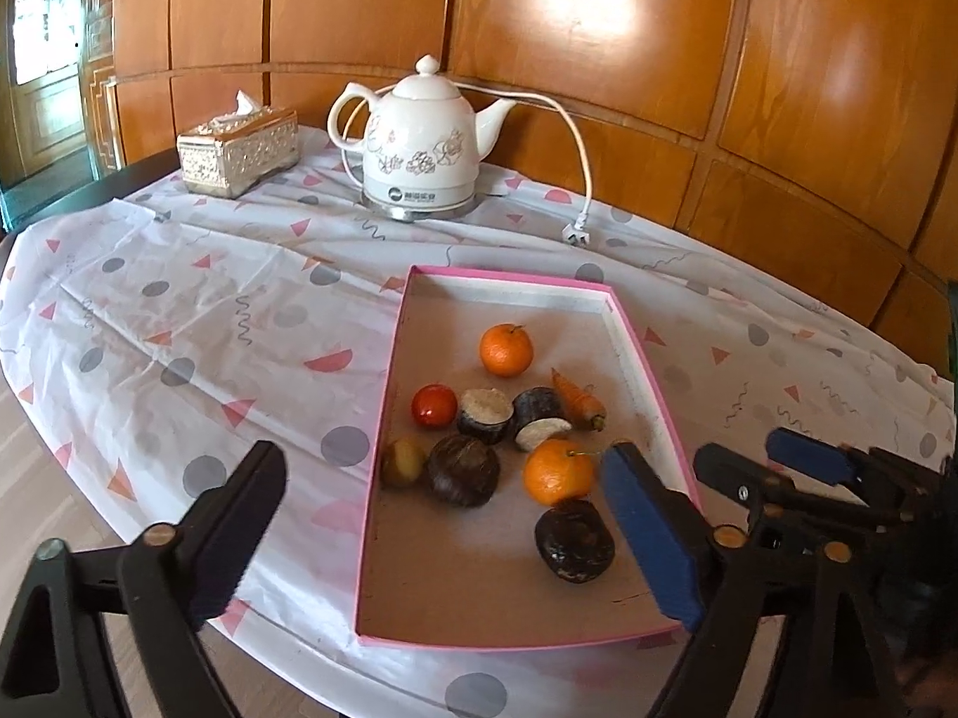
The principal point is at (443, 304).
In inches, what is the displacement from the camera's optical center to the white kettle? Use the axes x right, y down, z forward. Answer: -0.9, -7.8, 18.4
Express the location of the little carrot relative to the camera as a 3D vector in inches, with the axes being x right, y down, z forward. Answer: 3.6, 2.1, 11.1
